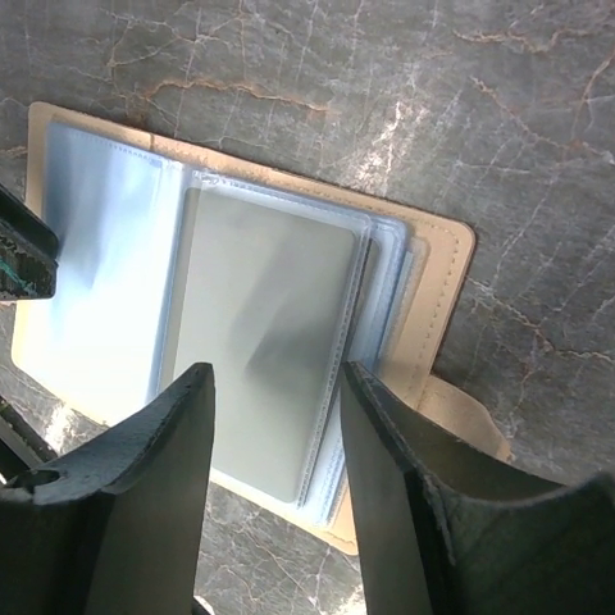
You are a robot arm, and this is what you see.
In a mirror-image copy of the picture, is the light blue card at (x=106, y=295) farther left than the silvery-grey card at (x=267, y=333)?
no

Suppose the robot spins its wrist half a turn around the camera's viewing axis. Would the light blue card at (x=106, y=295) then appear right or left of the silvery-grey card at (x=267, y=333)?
right

